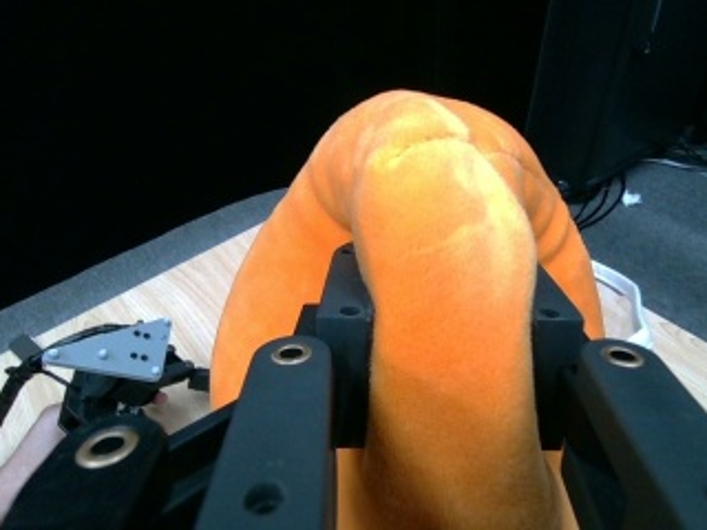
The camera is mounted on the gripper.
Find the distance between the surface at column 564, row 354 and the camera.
0.08 m
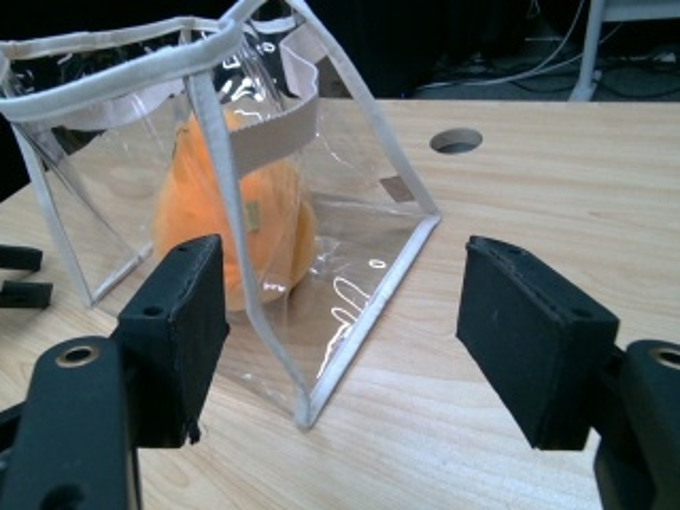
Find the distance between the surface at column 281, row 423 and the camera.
0.27 m
